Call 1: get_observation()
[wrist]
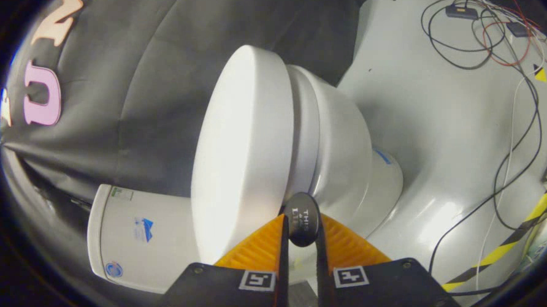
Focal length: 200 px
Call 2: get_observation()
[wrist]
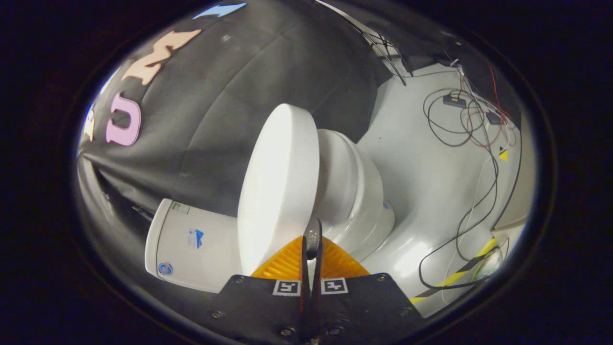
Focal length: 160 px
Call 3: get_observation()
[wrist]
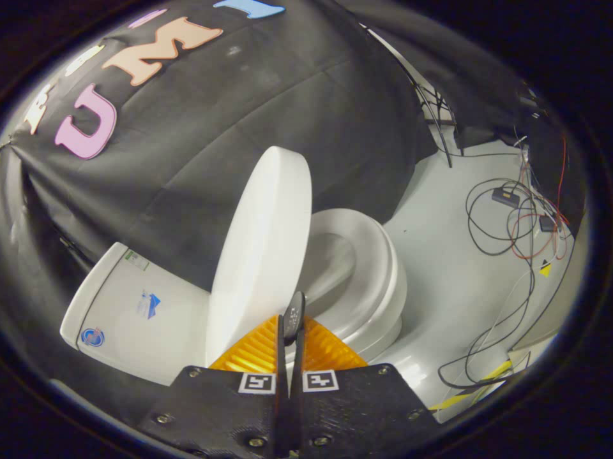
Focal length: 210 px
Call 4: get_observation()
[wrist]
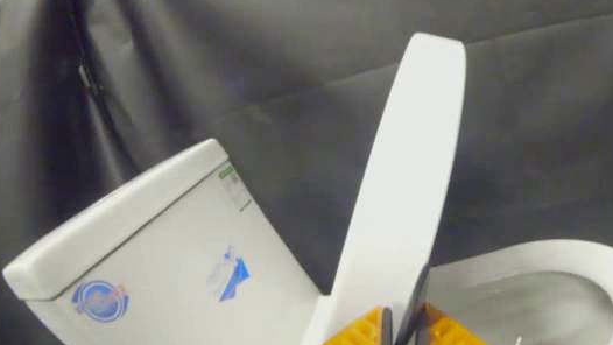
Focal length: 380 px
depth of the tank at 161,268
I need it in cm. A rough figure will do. Approximately 36 centimetres
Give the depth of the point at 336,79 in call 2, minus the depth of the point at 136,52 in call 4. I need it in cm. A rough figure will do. -16 centimetres
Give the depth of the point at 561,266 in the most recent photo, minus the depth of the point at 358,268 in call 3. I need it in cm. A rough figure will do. 7 centimetres
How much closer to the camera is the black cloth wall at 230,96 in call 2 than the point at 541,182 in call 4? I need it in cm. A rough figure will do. 18 centimetres
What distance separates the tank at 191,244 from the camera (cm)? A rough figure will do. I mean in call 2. Approximately 31 centimetres
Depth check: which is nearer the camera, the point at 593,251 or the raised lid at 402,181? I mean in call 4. The raised lid at 402,181
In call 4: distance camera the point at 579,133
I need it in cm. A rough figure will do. Approximately 59 centimetres
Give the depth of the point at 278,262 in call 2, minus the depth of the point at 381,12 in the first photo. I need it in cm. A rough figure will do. -45 centimetres
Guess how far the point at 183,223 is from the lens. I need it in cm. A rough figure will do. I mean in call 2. Approximately 36 centimetres
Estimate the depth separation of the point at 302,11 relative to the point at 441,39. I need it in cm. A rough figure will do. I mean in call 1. Approximately 17 centimetres
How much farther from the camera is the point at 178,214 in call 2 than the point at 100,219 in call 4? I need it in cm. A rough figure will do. 5 centimetres
